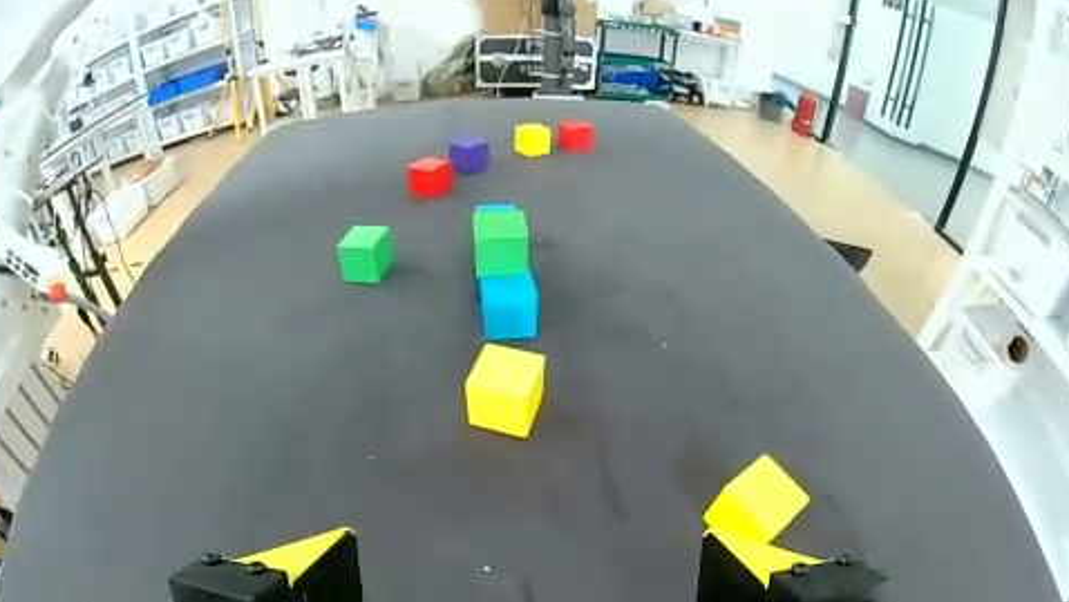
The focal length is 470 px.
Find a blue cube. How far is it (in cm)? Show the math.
Position in the image: (511, 298)
Edge pixels: (481, 310), (536, 305)
Apparent size = √((536 − 481)² + (310 − 305)²) = 55 px
Physical size ≈ 3.2 cm
Depth = focal length × physical size ÷ apparent size = 470 × 3.2 ÷ 55 = 27.3 cm
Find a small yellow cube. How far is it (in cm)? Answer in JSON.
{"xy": [528, 139], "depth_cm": 48.8}
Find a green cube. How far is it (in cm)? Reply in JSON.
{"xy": [365, 251], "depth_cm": 29.6}
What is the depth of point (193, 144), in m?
3.123
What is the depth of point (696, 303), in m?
0.316
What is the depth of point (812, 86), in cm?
359.8
